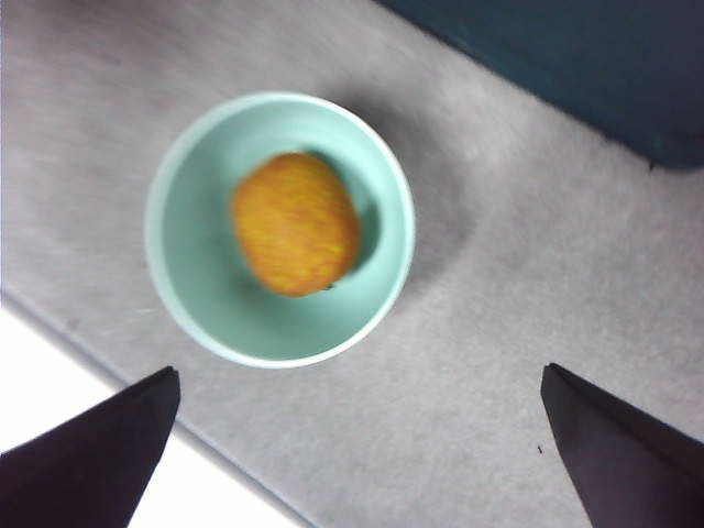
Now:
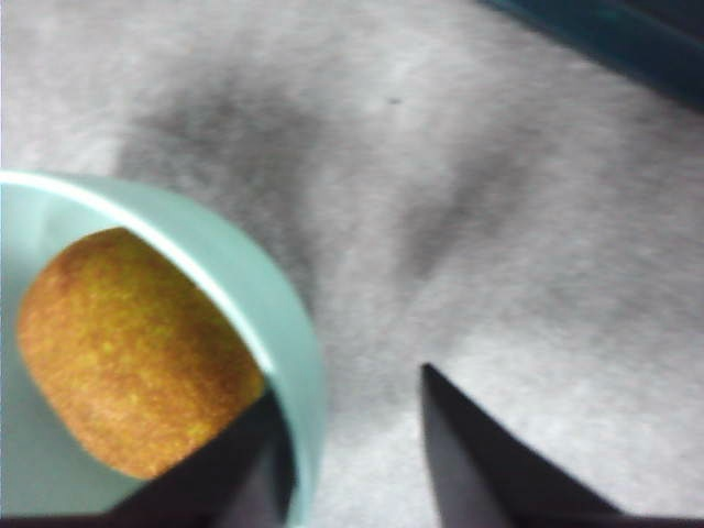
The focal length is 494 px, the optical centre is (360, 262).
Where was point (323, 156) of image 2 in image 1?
[403, 136]
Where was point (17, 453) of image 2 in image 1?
[194, 285]
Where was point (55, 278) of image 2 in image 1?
[269, 166]
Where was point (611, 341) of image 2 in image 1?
[546, 237]
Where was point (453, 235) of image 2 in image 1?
[468, 179]
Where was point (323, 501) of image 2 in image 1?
[371, 355]
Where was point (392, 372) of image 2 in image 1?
[426, 260]
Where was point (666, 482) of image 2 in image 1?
[576, 321]
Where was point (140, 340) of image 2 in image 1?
[314, 198]
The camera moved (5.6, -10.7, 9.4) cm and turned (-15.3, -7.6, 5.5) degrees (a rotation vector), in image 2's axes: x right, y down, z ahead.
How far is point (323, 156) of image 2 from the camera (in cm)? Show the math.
Same point in image 1: (403, 136)
Lens distortion: small
Without the rotation = (403, 136) rotated by (15.3, 7.6, -5.5) degrees = (459, -31)
Parallax in y = -31 − 156 = -187 px
Pixels from centre = -31 − 262 = -293 px
Depth = (focal length × move down − pixels from centre × move ahead) / parallax = (494 × (-10.7) − (-293) × 9.4) / (-187) = (-5285.8 − (-2754.2)) / (-187) = -2531.6 / (-187) = 13.5 cm
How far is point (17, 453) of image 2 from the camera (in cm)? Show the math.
Same point in image 1: (194, 285)
Lens distortion: small
Without the rotation = (194, 285) rotated by (15.3, 7.6, -5.5) degrees = (259, 165)
Parallax in y = 165 − 453 = -288 px
Pixels from centre = 165 − 262 = -97 px
Depth = (focal length × move down − pixels from centre × move ahead) / parallax = (494 × (-10.7) − (-97) × 9.4) / (-288) = (-5285.8 − (-911.8)) / (-288) = -4374 / (-288) = 15.2 cm
